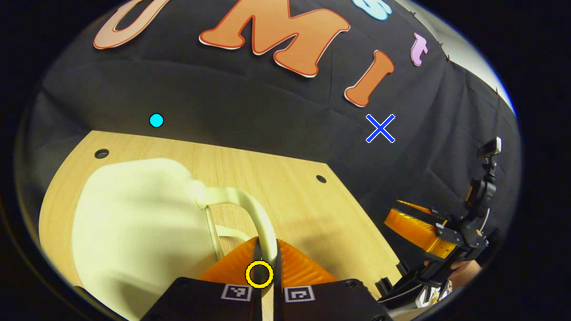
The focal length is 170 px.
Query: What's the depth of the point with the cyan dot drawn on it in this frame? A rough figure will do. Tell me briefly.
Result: Roughly 44 cm.
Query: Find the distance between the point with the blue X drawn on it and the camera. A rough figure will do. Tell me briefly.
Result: Around 71 cm.
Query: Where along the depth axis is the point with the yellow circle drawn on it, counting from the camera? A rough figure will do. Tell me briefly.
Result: Close to 8 cm.
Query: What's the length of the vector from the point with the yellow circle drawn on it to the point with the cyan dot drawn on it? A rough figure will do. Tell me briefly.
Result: Somewhere around 61 cm.
